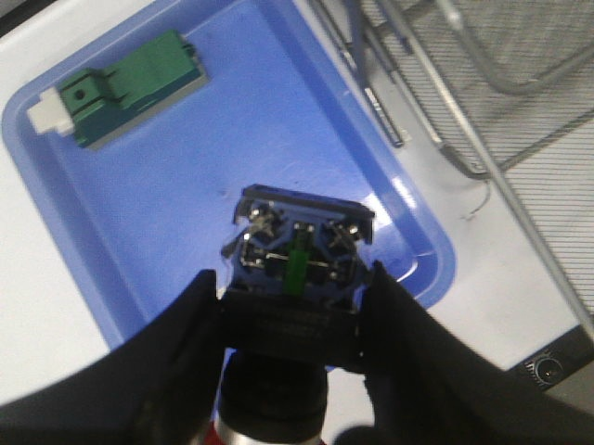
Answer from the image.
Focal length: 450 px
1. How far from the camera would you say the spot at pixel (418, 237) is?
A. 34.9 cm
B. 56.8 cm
A.
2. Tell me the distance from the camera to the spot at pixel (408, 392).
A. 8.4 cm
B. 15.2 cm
A.
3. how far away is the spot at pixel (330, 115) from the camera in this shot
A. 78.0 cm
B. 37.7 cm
B.
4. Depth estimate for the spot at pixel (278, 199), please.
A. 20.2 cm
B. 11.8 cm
B.
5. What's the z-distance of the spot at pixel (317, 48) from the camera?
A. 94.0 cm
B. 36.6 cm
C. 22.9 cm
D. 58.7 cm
B.
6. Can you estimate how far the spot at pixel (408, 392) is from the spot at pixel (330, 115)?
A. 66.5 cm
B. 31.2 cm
B.
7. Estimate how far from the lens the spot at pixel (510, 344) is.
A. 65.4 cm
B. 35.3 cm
B.
